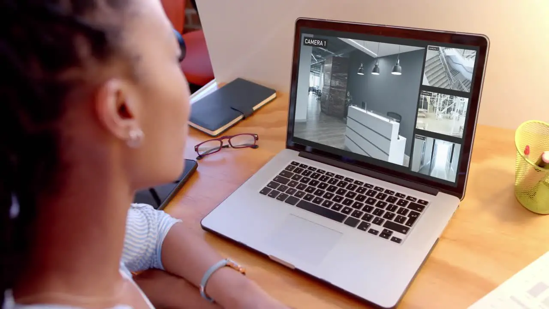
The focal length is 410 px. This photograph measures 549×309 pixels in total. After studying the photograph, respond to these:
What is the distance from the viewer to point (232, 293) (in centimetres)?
55

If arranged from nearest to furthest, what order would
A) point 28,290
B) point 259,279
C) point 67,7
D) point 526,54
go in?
point 67,7
point 28,290
point 259,279
point 526,54

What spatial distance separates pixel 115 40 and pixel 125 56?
0.01 metres

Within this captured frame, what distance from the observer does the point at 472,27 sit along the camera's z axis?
0.78 m

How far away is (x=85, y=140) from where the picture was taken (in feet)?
1.03

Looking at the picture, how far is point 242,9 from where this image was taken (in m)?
1.02

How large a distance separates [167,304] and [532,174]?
58 cm

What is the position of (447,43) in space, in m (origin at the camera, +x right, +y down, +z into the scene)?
(0.26, -0.17, 0.62)

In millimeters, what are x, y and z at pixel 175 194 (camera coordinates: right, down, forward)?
(-183, 74, 752)

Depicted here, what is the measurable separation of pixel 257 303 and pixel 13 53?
400 mm

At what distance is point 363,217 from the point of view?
63cm

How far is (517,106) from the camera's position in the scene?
0.82 meters

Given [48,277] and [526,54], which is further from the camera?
[526,54]

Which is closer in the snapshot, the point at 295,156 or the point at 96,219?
the point at 96,219

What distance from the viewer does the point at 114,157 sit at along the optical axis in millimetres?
337

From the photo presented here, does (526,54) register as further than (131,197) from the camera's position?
Yes

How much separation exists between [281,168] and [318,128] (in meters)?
0.10

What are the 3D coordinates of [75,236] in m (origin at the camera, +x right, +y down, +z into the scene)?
(-0.17, 0.07, 0.35)

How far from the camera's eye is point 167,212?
2.33 feet

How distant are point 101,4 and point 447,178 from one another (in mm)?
564

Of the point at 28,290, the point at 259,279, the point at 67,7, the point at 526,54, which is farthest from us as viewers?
the point at 526,54

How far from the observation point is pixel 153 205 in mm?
713
